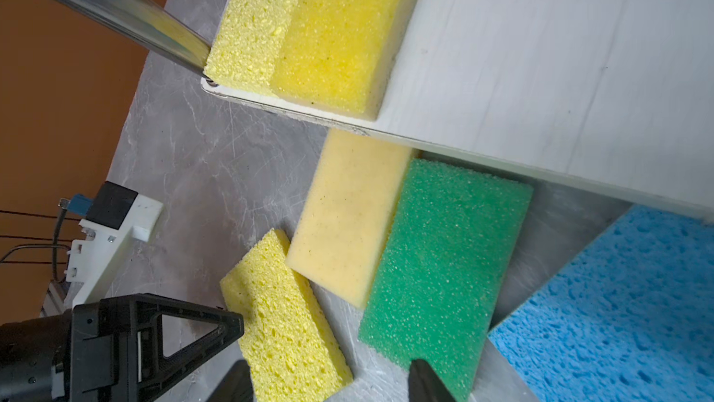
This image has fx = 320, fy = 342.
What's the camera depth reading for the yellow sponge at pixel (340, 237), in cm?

22.8 cm

